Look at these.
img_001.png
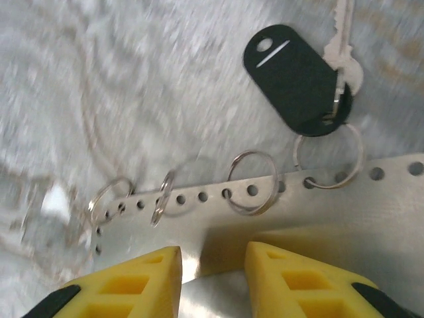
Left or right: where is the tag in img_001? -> Right
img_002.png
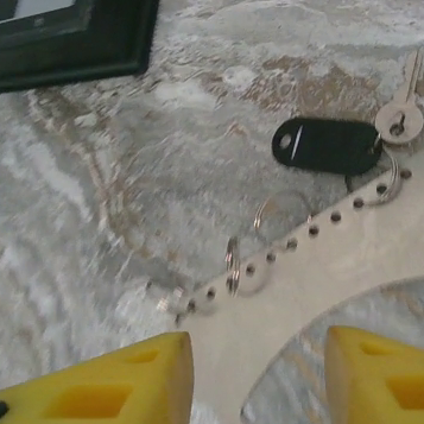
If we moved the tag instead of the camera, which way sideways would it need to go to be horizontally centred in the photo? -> Left
